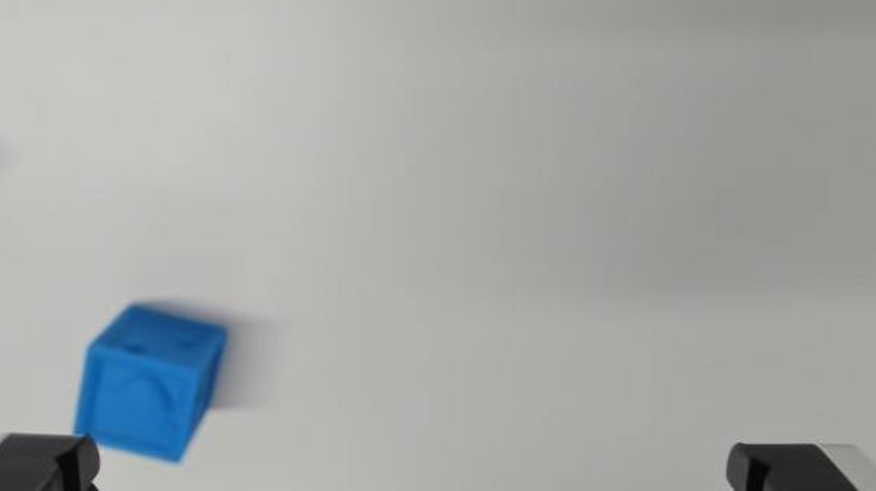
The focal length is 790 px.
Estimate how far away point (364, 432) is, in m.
0.451
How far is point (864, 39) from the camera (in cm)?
38.3
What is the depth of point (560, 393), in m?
0.444
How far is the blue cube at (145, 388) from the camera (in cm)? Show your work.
Real span ≈ 7.5 cm
Edge pixels: (130, 453), (165, 311)
Span in the image = √((165 - 130)² + (453 - 311)²) = 146 px
Distance from the camera = focal length · real span / span in the image = 790 · 7.5 / 146 = 40.6 cm
